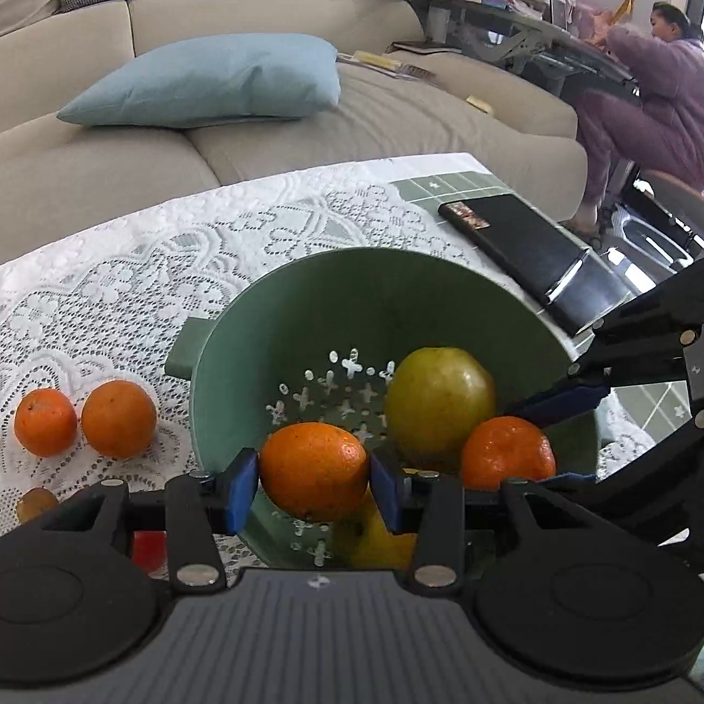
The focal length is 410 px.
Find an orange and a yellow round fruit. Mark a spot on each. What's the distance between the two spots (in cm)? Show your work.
Orange: pixel (314, 470), depth ≈ 14.1 cm
Yellow round fruit: pixel (440, 392), depth ≈ 20.4 cm
Gap across the image ≈ 6.9 cm
Depth gap = 20.4 - 14.1 = 6.3 cm
Distance = sqrt(gap across the image^2 + depth gap^2) = sqrt(6.9^2 + 6.3^2) = 9.3 cm
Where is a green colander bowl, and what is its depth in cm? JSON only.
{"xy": [314, 340], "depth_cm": 25.3}
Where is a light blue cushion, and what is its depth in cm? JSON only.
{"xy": [221, 79], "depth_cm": 47.5}
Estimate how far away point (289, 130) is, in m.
0.54
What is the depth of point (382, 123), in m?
0.60
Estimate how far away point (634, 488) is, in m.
0.09
